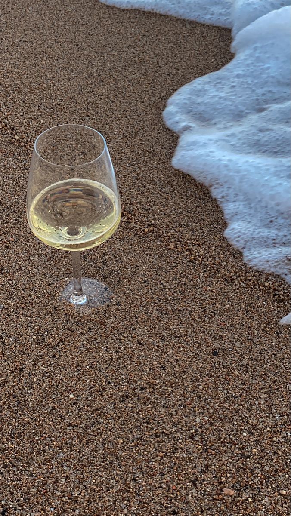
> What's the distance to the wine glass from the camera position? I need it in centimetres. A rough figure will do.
87 cm
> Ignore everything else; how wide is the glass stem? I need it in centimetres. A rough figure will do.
1 cm
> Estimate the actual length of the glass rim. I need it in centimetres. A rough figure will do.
8 cm
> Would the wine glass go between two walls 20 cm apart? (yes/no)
Yes
